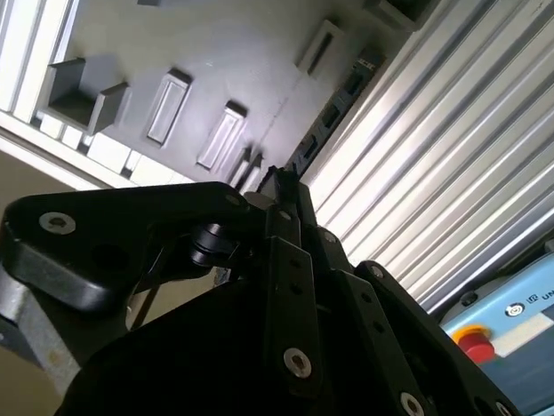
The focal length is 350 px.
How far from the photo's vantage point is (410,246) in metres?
0.34

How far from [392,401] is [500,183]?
1.003 ft

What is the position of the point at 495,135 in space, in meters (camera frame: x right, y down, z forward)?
(0.178, -0.059, 0.285)

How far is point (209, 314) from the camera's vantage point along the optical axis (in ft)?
0.25

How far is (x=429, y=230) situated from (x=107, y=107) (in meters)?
0.29

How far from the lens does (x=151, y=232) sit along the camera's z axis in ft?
0.28

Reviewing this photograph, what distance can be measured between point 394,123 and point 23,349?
27.3 centimetres

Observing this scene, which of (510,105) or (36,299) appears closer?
(36,299)

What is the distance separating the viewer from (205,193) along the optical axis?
0.10 metres

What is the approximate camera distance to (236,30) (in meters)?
0.24

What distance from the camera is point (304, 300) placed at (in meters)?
0.08

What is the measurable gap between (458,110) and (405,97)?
0.04 m

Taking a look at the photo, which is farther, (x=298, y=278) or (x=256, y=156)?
(x=256, y=156)

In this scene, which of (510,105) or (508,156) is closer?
(510,105)

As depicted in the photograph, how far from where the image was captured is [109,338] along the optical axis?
0.07 metres

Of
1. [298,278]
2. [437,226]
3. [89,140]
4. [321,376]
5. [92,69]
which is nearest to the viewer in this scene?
[321,376]

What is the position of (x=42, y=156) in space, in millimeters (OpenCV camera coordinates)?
(-203, -44, 300)

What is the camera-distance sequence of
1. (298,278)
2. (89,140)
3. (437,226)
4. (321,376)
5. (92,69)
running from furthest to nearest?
(437,226) → (89,140) → (92,69) → (298,278) → (321,376)

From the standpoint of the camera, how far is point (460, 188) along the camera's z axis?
1.014 ft

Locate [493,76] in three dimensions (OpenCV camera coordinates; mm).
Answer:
(163, -99, 263)

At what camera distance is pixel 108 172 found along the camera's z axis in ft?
1.00

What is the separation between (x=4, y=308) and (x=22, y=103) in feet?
0.90

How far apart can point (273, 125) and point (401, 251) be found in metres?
0.18
